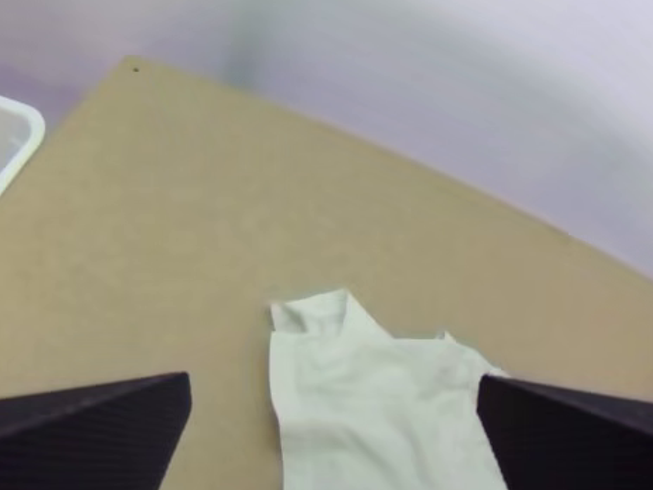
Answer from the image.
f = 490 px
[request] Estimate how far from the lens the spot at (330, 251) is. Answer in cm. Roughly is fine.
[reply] It's roughly 46 centimeters from the lens.
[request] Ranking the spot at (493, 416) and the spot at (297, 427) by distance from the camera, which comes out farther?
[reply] The spot at (297, 427).
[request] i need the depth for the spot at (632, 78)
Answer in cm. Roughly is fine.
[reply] Maybe 51 centimeters.
